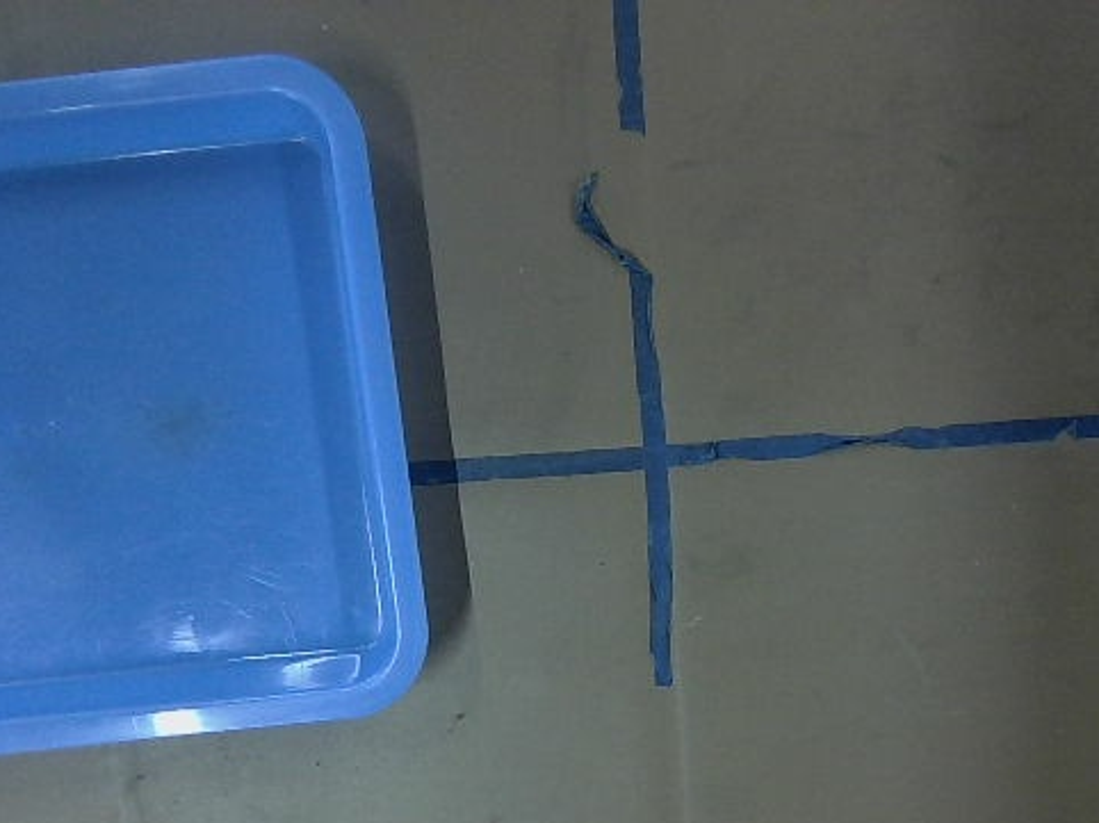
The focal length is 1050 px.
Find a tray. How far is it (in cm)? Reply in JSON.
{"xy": [393, 411], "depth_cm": 42.3}
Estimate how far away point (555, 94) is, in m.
0.433
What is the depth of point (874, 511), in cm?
45.9
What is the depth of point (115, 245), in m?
0.440
